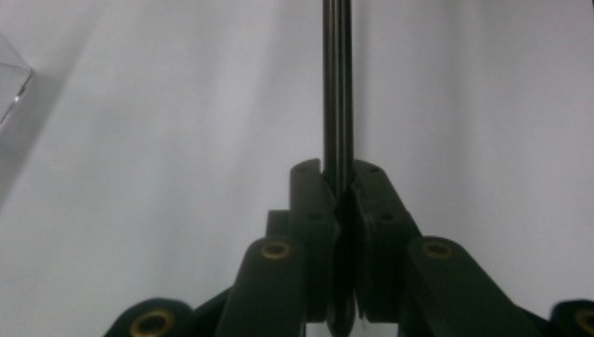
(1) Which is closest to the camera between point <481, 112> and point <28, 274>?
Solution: point <28, 274>
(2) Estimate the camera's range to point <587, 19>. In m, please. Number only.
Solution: 0.232
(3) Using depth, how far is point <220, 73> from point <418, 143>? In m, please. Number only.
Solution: 0.109
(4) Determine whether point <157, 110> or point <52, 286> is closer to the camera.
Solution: point <52, 286>
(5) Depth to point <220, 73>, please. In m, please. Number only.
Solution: 0.197
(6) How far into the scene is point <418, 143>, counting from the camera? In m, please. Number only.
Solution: 0.187
